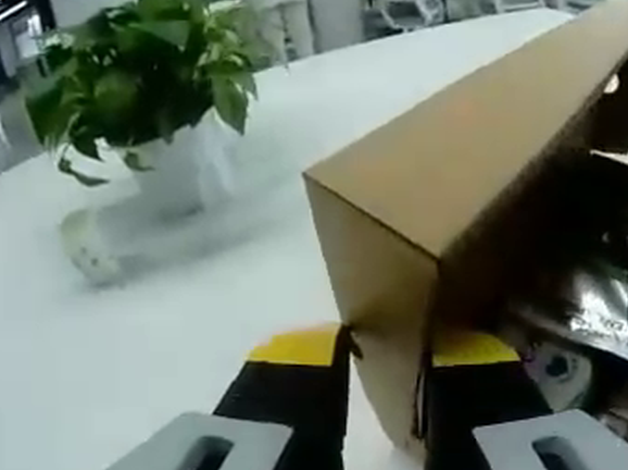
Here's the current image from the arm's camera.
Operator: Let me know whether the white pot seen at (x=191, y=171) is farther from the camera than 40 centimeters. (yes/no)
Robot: yes
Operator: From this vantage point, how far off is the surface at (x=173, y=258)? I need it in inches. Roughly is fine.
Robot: about 19 inches
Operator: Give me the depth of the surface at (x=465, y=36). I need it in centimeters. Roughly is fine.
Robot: about 89 centimeters
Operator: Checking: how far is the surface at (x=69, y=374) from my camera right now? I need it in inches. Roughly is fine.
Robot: about 14 inches
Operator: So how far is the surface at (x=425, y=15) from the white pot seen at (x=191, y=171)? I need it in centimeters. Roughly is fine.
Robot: about 283 centimeters
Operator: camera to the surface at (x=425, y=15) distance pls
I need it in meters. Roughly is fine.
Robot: about 2.60 meters
